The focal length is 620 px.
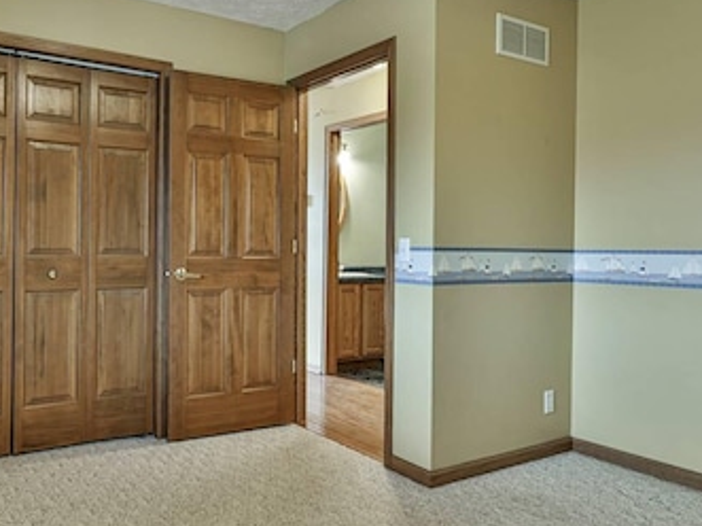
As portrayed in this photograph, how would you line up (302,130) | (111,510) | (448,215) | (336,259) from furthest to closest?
(336,259) → (302,130) → (448,215) → (111,510)

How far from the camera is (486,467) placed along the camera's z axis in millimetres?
3281

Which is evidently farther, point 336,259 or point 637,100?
point 336,259

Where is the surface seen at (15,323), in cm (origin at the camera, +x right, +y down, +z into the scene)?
(-172, 31, 295)

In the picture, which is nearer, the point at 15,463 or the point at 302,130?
the point at 15,463

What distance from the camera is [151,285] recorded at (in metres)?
3.44

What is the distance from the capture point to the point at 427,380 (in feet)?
10.1

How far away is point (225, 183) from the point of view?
361 cm

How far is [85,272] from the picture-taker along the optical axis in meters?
3.19

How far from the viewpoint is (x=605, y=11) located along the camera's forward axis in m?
3.66

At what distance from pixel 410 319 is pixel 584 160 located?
4.68ft

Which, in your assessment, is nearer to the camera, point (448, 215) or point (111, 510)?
point (111, 510)

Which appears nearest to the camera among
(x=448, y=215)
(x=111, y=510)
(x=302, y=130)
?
(x=111, y=510)

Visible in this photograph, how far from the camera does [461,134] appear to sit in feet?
10.4

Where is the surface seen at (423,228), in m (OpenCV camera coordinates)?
(0.32, -0.17, 3.09)

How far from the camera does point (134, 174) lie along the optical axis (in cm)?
336

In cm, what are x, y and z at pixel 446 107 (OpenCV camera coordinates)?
(43, -74, 308)

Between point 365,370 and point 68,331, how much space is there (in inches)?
126

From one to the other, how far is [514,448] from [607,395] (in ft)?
1.97

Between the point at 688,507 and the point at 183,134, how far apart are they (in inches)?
118

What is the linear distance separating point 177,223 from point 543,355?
6.97 feet

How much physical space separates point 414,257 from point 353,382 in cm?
241

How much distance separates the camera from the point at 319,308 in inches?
221
